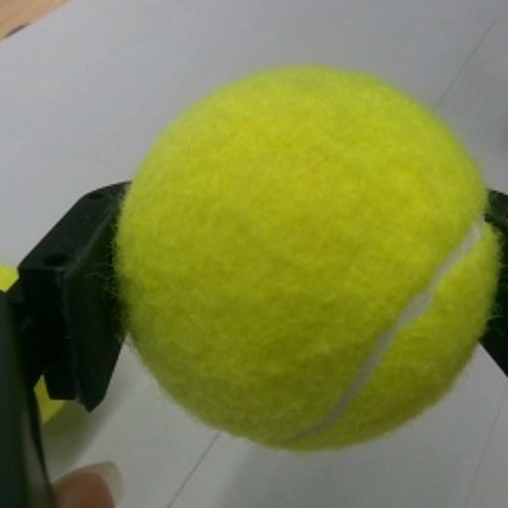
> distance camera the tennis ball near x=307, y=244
67mm
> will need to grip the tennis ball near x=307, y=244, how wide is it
64mm
